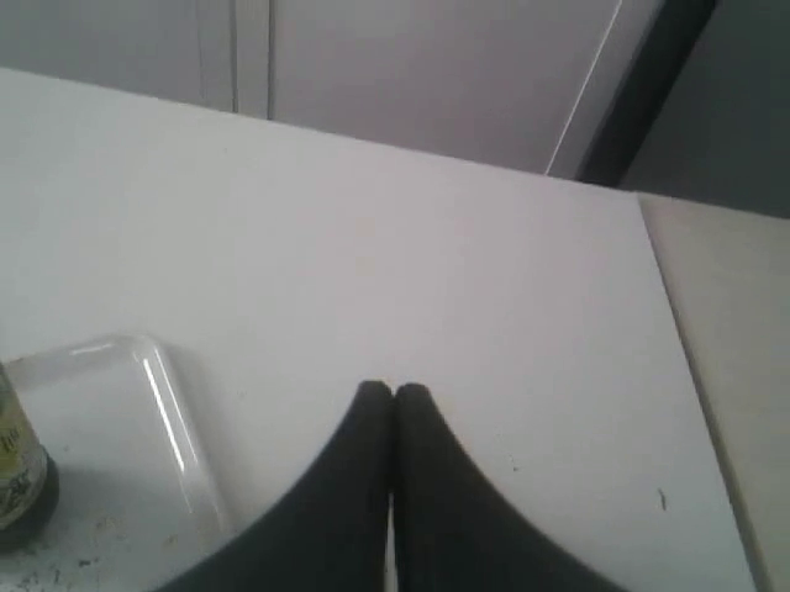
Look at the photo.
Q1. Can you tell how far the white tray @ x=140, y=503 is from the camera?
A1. 14.3 in.

